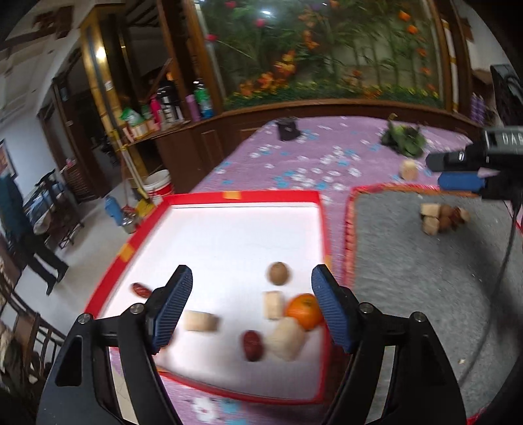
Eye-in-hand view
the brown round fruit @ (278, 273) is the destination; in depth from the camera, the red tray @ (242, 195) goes closer
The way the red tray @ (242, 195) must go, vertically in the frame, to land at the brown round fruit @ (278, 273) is down.
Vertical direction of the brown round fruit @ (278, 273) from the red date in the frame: up
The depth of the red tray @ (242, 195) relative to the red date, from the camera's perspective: farther.
